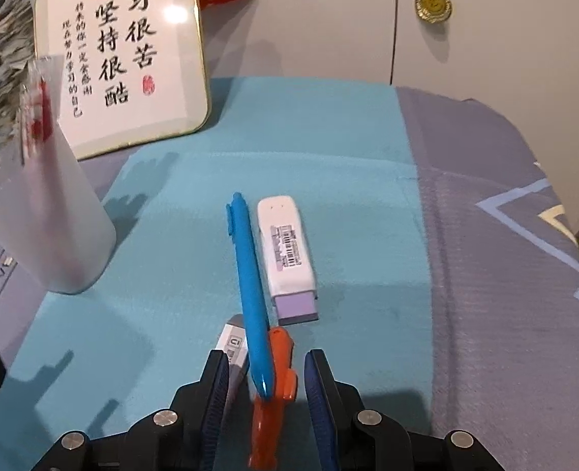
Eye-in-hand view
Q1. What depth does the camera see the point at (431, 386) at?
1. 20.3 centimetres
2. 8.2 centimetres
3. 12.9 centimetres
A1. 3. 12.9 centimetres

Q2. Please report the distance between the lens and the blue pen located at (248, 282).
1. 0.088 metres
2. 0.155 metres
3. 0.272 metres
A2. 2. 0.155 metres

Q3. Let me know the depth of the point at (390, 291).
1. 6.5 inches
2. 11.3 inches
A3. 1. 6.5 inches

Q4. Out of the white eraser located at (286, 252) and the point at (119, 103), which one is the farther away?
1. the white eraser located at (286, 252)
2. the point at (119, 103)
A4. 2. the point at (119, 103)

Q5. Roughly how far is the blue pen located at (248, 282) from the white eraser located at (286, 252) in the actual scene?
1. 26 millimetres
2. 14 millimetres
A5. 1. 26 millimetres

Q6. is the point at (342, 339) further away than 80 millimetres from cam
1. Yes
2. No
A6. 1. Yes

